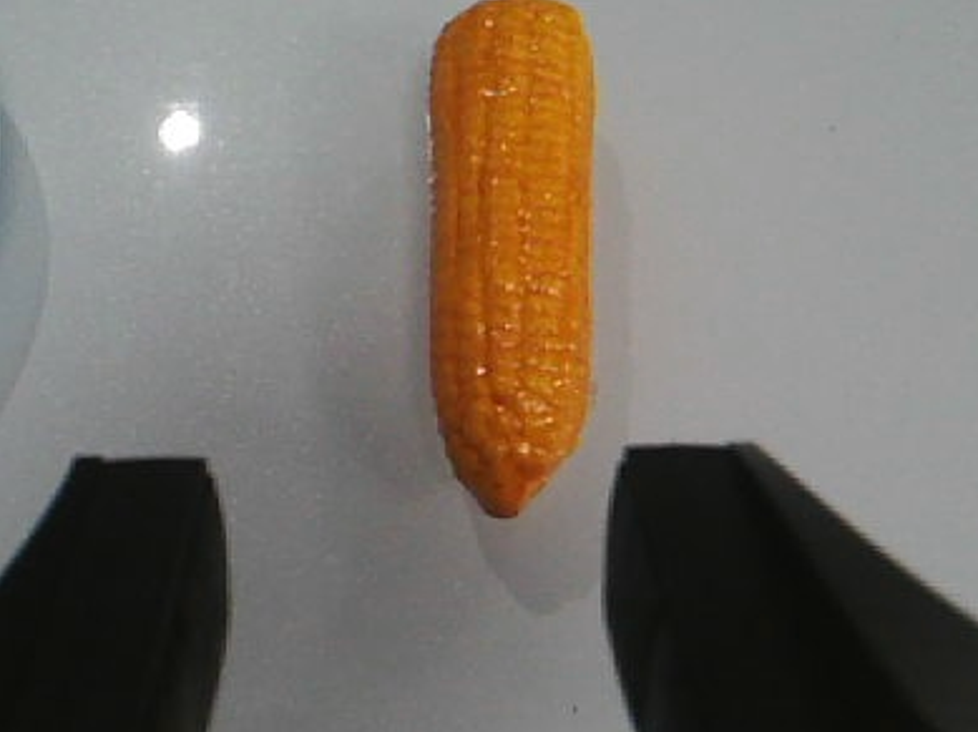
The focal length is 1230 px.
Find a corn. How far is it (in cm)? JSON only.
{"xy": [511, 66], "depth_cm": 31.4}
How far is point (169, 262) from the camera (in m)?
0.34
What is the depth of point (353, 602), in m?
0.30
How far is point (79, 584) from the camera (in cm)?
9.2
